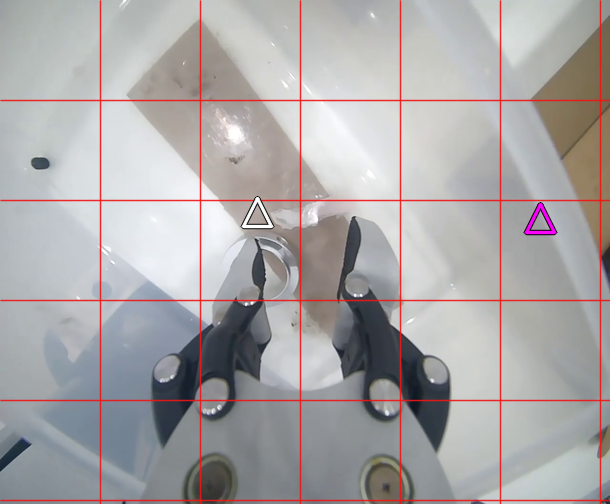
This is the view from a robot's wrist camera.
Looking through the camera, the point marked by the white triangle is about 145 millimetres away.
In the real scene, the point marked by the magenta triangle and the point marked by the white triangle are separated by 193 millimetres, point to point.
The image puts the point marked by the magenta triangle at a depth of 148 millimetres.
